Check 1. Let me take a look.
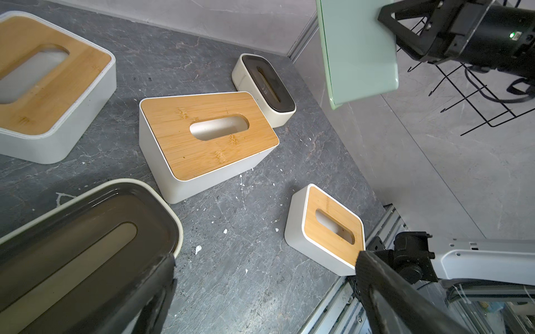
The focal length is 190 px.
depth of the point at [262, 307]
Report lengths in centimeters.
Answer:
30.9
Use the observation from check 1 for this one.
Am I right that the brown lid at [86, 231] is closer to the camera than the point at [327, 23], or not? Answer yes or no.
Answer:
yes
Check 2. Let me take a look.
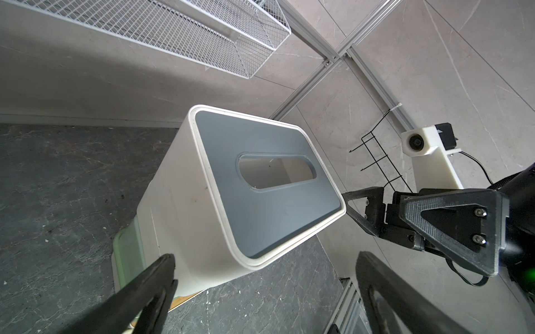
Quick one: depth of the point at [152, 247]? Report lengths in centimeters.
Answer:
19.8
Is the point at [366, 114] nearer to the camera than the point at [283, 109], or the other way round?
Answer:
point at [366, 114]
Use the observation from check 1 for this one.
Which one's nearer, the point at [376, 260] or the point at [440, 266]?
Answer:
point at [376, 260]
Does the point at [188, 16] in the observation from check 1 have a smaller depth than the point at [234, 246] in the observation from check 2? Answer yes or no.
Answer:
no
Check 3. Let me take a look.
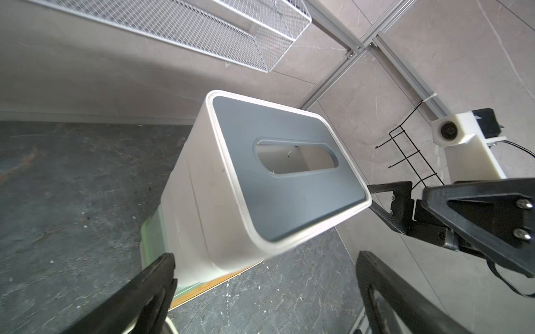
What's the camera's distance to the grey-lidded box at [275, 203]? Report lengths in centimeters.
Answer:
12.5
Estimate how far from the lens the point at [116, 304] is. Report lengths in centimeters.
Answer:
6.3
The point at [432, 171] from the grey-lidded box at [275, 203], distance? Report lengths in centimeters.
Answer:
67.3
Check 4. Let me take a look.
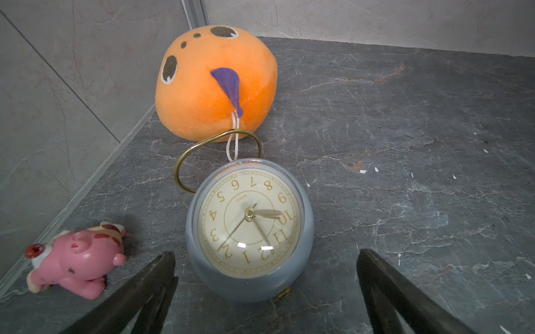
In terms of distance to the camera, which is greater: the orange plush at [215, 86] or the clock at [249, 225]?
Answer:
orange plush
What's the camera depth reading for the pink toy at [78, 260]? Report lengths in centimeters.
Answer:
12.2
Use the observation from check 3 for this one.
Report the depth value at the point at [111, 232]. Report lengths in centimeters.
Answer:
35.3
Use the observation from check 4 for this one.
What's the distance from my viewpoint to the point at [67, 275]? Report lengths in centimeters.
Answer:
12.7
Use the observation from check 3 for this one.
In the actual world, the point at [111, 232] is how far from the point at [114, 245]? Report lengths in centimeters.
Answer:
2.5
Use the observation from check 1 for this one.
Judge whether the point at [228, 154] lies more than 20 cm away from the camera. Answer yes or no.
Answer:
yes
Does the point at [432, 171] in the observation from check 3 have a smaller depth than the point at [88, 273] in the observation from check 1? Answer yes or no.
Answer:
no
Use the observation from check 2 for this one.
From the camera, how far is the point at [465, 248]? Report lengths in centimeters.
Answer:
14.8
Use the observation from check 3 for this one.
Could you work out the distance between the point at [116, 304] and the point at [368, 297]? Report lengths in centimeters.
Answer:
10.0
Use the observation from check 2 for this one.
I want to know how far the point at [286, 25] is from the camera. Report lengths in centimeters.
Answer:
37.1
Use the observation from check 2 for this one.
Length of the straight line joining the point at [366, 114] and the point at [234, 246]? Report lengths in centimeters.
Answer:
71.7
